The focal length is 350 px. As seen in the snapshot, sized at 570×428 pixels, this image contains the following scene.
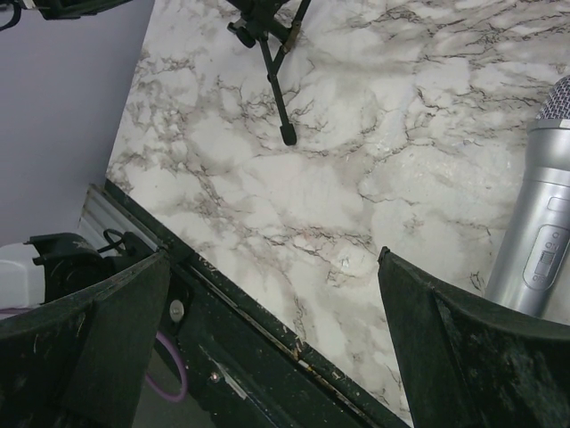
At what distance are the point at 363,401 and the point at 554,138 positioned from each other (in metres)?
0.237

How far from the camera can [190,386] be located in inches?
16.85

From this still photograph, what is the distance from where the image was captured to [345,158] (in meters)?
0.324

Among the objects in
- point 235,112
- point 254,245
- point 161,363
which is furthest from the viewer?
point 161,363

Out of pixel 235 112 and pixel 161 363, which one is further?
pixel 161 363

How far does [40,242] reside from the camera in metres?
0.401

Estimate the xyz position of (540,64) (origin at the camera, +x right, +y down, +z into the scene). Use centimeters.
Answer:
(17.2, -10.3, 23.5)

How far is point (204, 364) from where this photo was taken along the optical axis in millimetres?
416

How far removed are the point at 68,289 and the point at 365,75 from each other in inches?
15.17

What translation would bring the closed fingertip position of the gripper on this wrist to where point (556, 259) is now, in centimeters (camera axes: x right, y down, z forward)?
(15.7, 0.5, 4.5)

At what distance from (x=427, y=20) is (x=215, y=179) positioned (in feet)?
0.923

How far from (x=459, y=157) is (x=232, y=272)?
0.264 meters

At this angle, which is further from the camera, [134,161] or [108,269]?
[134,161]

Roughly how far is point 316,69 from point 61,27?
0.464 metres

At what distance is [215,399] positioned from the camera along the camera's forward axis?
39.8cm

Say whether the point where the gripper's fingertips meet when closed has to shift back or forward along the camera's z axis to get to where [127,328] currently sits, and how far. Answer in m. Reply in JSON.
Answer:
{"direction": "back", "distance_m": 0.038}

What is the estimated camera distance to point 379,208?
0.978 ft

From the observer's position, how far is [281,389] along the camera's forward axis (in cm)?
34.3

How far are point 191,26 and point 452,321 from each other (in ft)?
1.820

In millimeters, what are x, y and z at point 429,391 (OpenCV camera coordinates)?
(41, 50, 99)

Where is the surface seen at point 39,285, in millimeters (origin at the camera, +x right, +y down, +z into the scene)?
(-266, 75, 371)

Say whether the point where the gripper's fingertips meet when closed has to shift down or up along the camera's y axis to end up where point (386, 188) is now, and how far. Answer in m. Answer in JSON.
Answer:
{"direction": "up", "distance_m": 0.043}

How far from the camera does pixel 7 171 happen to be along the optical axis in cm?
57.8

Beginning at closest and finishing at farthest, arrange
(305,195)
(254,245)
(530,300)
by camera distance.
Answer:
(530,300), (305,195), (254,245)

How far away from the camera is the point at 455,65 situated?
0.885 feet

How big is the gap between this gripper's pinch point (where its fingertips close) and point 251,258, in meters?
0.242

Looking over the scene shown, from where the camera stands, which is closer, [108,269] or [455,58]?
[455,58]
